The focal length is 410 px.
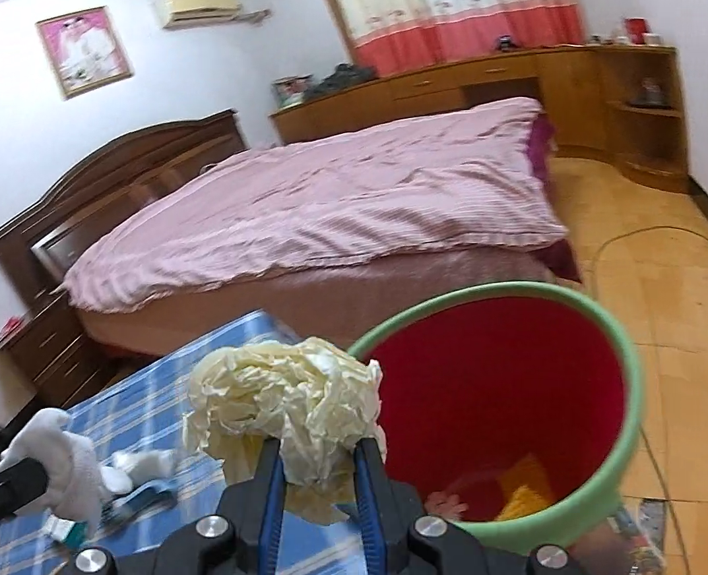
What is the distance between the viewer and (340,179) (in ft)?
4.47

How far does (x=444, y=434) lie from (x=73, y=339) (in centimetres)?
184.0

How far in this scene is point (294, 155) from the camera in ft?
7.52

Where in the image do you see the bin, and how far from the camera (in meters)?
(623, 438), 0.192 meters

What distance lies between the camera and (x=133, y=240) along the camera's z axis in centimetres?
172.2

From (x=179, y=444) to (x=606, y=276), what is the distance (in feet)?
4.74

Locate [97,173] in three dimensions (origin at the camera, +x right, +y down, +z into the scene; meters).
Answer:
(-1.499, -0.751, 2.021)

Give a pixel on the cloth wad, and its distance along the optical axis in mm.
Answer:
(59,452), 135 mm

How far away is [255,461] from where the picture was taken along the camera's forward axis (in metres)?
0.11

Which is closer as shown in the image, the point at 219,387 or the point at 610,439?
the point at 219,387

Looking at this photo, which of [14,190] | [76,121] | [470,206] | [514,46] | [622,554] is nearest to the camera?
[622,554]

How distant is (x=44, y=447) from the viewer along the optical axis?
13.0 cm

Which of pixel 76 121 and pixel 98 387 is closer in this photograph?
pixel 98 387

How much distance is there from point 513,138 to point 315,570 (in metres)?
1.31

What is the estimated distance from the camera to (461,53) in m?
2.71

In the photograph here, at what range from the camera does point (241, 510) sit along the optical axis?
3.00 inches

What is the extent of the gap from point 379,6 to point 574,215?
7.439 ft

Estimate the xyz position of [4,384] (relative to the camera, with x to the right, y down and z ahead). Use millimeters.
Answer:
(-1804, 426, 1478)

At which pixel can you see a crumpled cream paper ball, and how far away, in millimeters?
[284,409], 105 millimeters

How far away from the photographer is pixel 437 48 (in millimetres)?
2781
